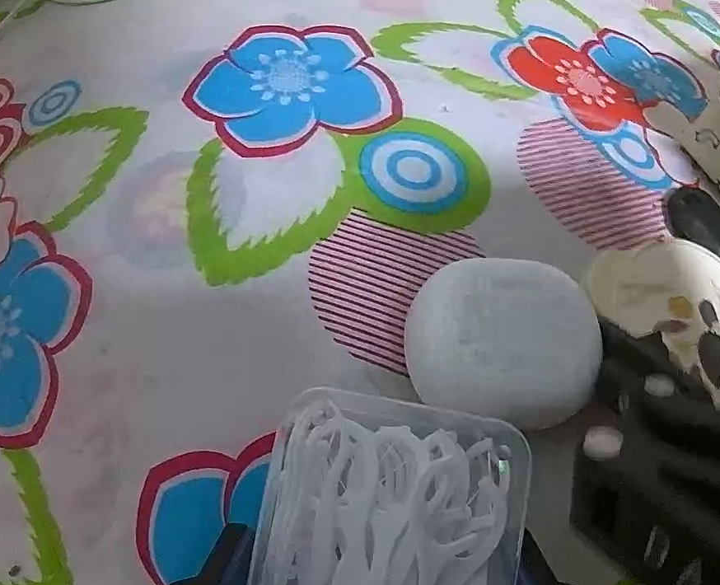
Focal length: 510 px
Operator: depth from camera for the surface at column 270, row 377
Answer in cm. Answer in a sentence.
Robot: The depth is 13.3 centimeters.
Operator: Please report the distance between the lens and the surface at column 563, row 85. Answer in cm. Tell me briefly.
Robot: Roughly 19.7 centimeters from the viewpoint.
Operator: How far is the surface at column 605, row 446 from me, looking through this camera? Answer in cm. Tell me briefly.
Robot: Around 8.1 centimeters.
